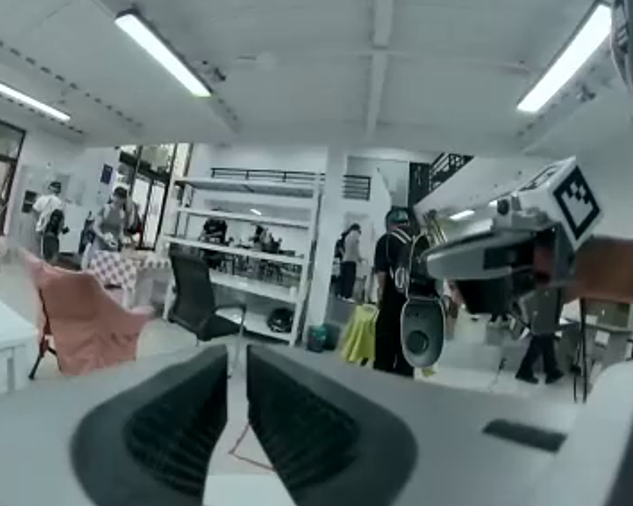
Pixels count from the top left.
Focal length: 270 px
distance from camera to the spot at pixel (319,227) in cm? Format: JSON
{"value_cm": 324}

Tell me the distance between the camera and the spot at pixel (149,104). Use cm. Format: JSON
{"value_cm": 278}

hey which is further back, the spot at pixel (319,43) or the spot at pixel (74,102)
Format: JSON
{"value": "spot at pixel (74,102)"}

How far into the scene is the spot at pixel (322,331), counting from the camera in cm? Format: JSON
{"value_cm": 307}

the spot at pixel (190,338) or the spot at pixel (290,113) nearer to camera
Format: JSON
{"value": "spot at pixel (190,338)"}

